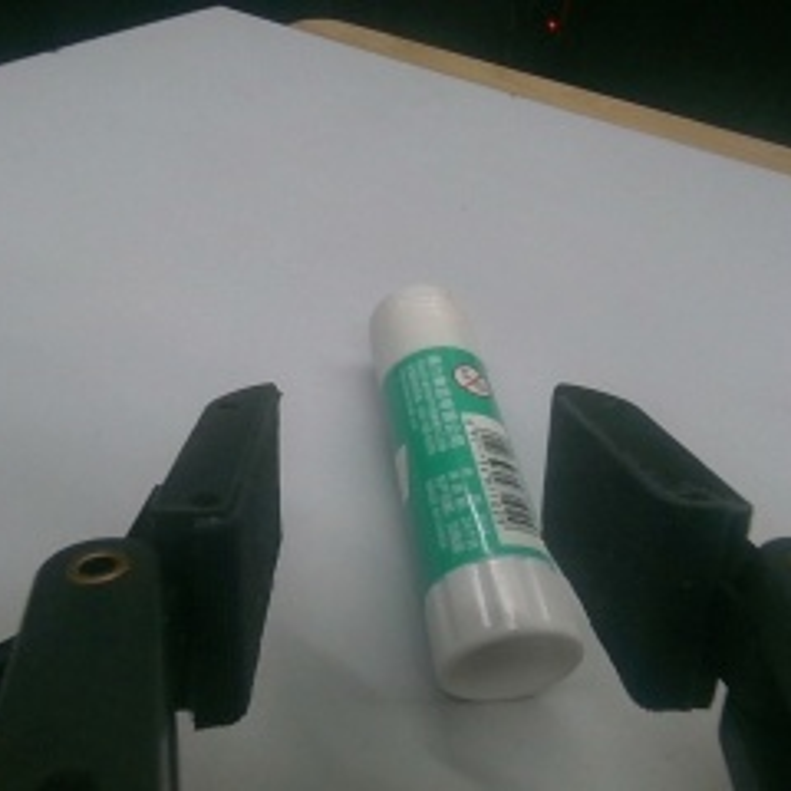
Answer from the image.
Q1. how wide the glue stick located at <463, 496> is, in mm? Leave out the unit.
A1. 23

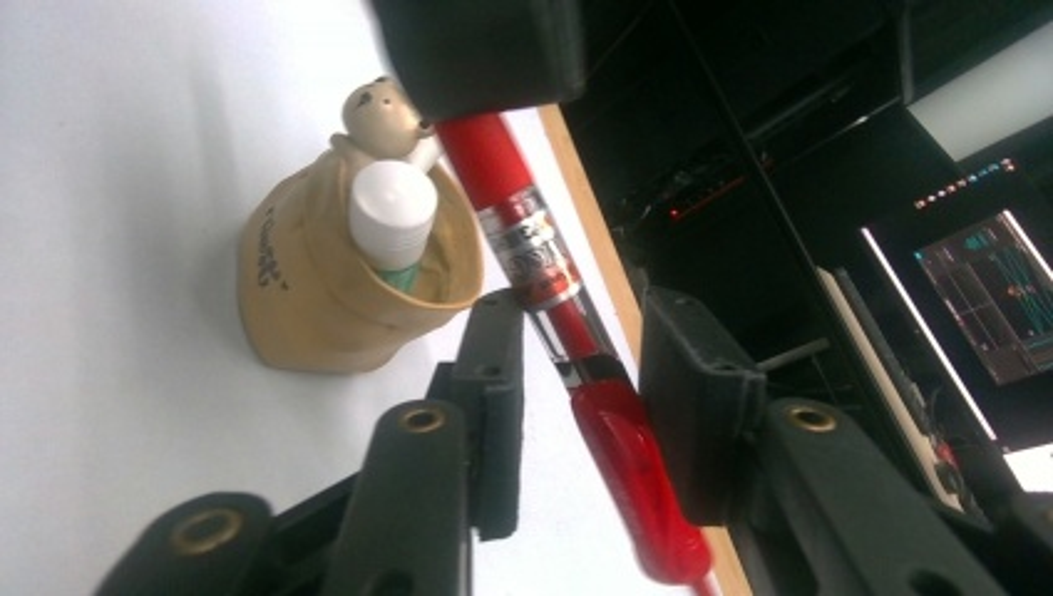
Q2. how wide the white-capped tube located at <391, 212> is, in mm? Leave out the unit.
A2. 26

